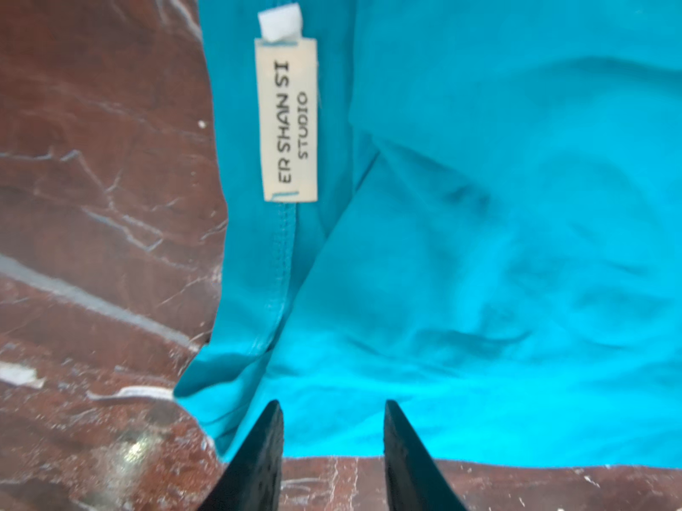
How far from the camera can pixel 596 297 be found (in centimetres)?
9.8

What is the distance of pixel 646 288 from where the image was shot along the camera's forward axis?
9.6 cm

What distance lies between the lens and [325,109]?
0.079 meters

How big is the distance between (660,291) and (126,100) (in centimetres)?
17.3

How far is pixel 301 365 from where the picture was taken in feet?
0.368

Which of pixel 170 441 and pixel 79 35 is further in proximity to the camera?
pixel 170 441

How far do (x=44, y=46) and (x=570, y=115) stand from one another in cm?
13.9

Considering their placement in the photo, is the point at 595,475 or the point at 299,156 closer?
the point at 299,156

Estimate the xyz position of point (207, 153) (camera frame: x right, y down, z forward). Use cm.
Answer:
(-4.0, -2.9, 8.5)

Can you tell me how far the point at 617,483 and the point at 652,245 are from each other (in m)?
0.154

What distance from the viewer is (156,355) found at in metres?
0.116

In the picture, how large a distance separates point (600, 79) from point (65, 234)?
6.40 inches

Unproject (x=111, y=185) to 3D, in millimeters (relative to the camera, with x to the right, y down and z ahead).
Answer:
(-72, -21, 88)

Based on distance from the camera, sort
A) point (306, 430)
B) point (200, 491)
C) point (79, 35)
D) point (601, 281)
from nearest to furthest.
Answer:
point (79, 35)
point (601, 281)
point (306, 430)
point (200, 491)

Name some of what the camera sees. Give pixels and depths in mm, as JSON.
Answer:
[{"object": "cream neck label", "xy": [290, 119], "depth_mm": 79}]

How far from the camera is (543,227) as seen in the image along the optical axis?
0.288 ft

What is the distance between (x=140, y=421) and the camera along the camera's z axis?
0.132 meters

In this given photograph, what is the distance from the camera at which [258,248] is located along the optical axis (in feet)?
0.314
